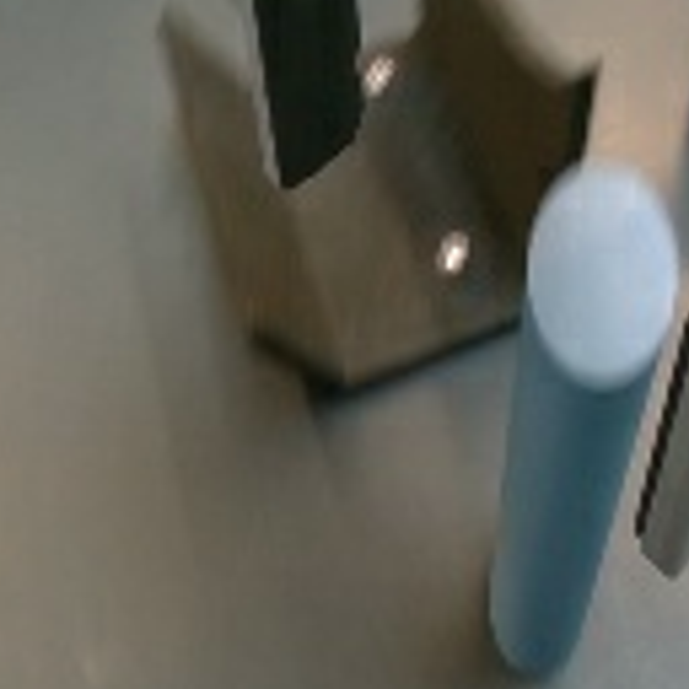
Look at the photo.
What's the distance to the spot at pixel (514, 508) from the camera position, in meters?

0.185m

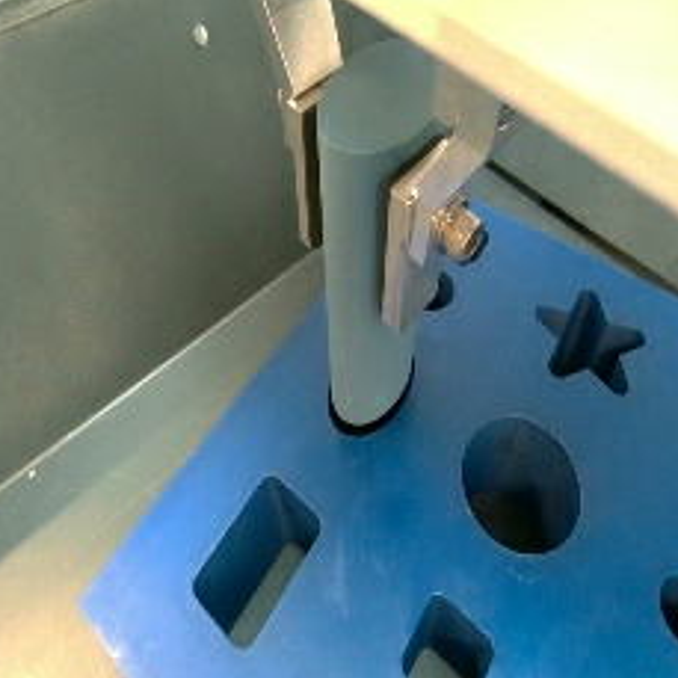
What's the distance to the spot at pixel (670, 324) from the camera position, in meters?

0.202m

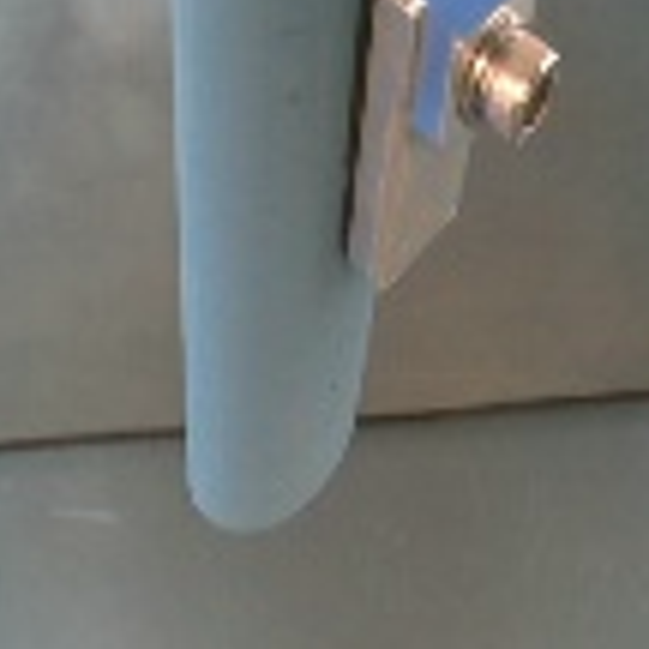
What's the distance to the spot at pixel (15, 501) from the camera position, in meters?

0.405m

